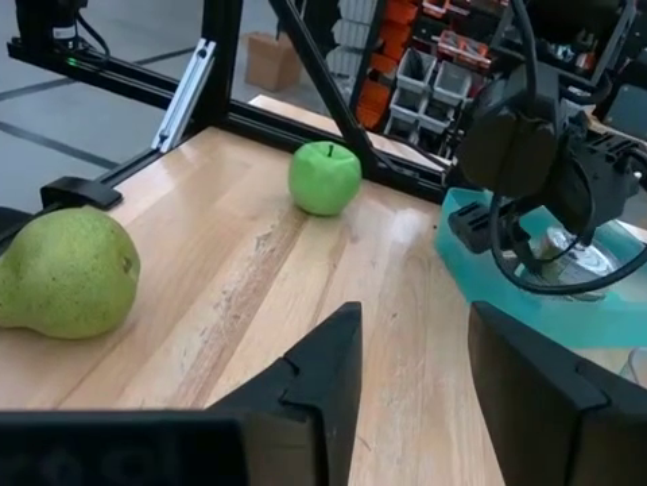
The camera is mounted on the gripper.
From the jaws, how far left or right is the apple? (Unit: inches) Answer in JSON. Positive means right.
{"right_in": -2.3}

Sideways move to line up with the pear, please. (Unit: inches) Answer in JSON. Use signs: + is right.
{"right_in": -7.4}

